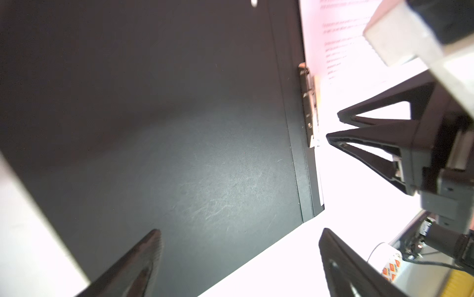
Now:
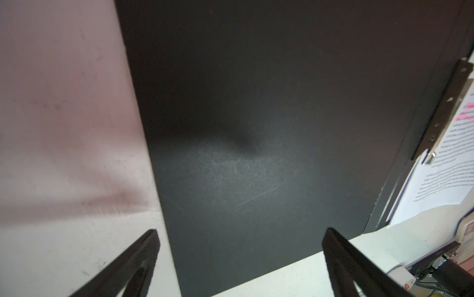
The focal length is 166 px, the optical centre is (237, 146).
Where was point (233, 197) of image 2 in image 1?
[131, 225]
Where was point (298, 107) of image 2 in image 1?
[159, 142]
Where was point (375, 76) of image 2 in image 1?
[222, 100]
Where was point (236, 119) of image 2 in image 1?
[104, 165]
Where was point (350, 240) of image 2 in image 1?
[291, 232]
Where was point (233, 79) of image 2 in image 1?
[88, 139]
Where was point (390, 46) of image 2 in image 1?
[222, 78]
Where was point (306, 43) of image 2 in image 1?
[142, 99]
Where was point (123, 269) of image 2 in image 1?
on the gripper
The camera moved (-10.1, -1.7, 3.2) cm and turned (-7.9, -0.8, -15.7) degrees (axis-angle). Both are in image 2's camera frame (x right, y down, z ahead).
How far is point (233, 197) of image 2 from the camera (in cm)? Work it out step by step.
Match in image 1: (131, 225)
Lens distortion: small
Corrected for the turn = (131, 225) rotated by (7.9, 0.8, 15.7) degrees = (125, 169)
Shift in x = 125 - 233 = -108 px
Pixels from centre = 125 - 237 = -112 px
Depth = (focal length * move right - pixels from centre * move ahead) / shift = (166 * (-10.1) - (-112) * 3.2) / (-108) = (-1676.6 - (-358.4)) / (-108) = -1318.2 / (-108) = 12.2 cm
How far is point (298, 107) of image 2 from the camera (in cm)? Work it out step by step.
Match in image 1: (159, 142)
Lens distortion: small
Corrected for the turn = (159, 142) rotated by (7.9, 0.8, 15.7) degrees = (167, 98)
Shift in x = 167 - 298 = -131 px
Pixels from centre = 167 - 237 = -70 px
Depth = (focal length * move right - pixels from centre * move ahead) / shift = (166 * (-10.1) - (-70) * 3.2) / (-131) = (-1676.6 - (-224)) / (-131) = -1452.6 / (-131) = 11.1 cm
